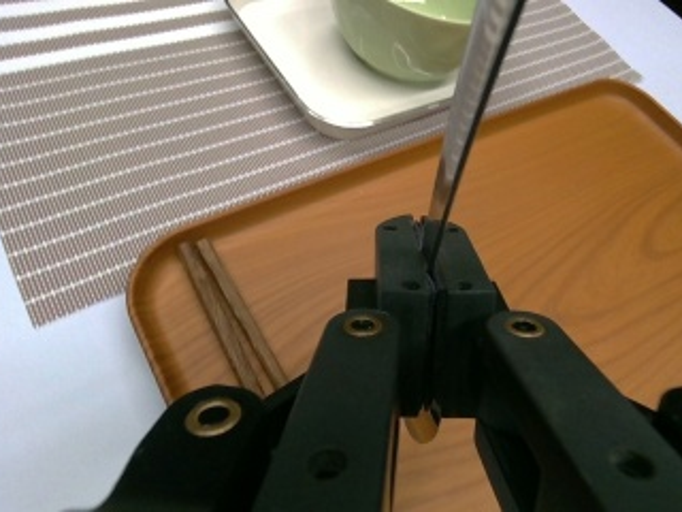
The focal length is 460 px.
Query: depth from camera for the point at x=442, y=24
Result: 241 millimetres.
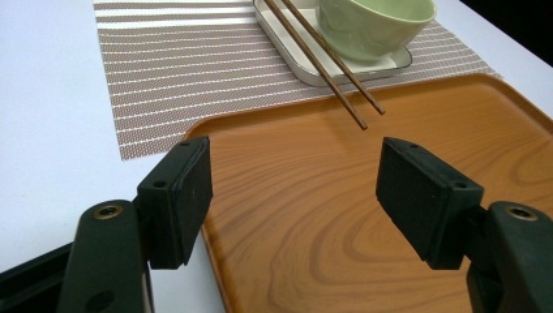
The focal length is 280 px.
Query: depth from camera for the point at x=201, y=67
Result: 252 millimetres.
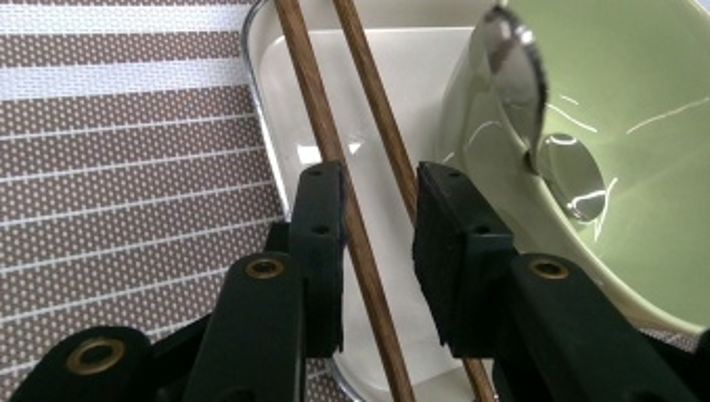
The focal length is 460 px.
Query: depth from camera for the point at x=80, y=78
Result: 140 millimetres.
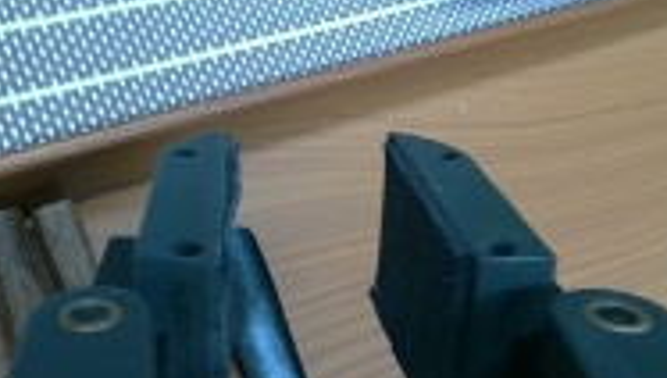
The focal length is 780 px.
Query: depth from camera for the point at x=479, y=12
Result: 178 millimetres.
